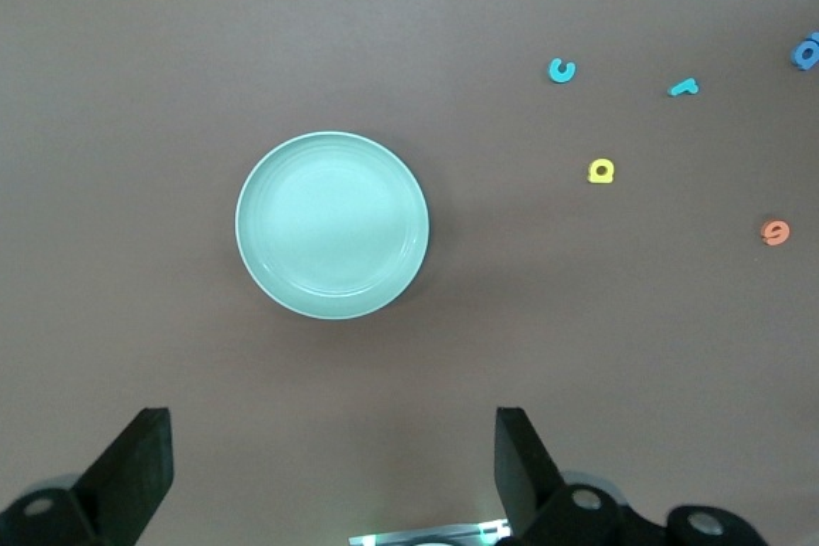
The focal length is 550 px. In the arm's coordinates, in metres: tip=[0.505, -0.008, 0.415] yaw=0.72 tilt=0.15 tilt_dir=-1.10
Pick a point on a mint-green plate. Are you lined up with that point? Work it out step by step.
Mint-green plate: pixel (332, 213)
Spot straight below the gripper: (374, 177)
Error right in the picture ≈ -0.046 m
Error up in the picture ≈ -0.037 m
Picture right, in the arm's axes = (cos(yaw), sin(yaw)) = (cos(0.72), sin(0.72)) = (0.752, 0.659)
Picture up, in the arm's axes = (-sin(yaw), cos(yaw)) = (-0.659, 0.752)
Move = error right × picture right + error up × picture up = -0.046 × (0.752, 0.659) + (-0.037) × (-0.659, 0.752) = (-0.010, -0.058) m
Target = tip + move = (0.505, -0.008) + (-0.010, -0.058) = (0.495, -0.066) m
Distance to move = √((-0.010)² + (-0.058)²) = 0.059 m
Lined up (within 0.02 m)? 0.059 ≥ 0.02, so no
